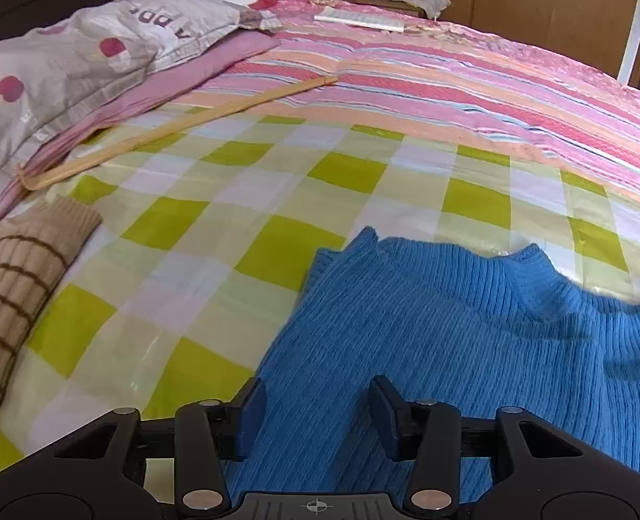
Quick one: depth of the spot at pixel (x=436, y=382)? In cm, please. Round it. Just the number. 17
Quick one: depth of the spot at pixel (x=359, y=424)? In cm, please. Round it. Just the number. 15
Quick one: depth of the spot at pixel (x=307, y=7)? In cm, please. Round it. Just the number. 90
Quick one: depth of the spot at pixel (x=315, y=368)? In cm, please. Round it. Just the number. 18
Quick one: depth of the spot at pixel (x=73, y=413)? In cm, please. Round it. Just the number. 18
